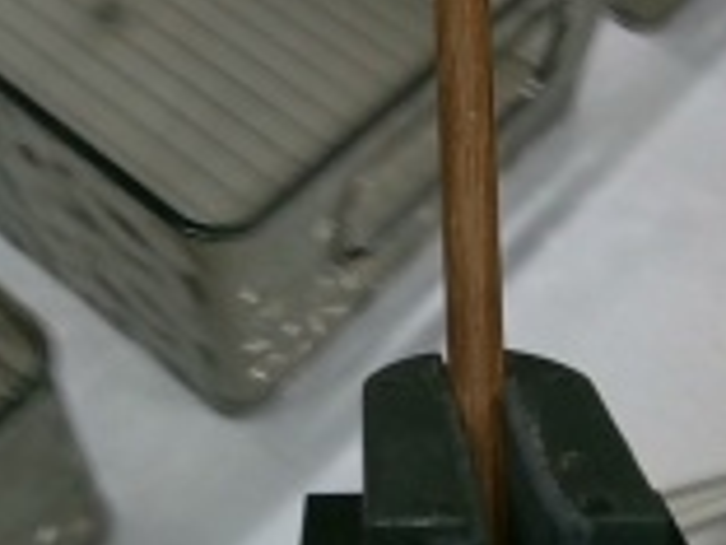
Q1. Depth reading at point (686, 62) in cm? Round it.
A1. 32 centimetres

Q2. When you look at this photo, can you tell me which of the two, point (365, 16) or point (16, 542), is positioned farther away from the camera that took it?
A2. point (365, 16)

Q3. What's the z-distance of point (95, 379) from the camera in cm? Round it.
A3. 25 centimetres

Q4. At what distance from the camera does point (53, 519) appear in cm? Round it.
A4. 20 centimetres

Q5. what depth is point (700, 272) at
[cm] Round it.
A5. 28 centimetres

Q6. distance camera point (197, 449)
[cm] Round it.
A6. 24 centimetres

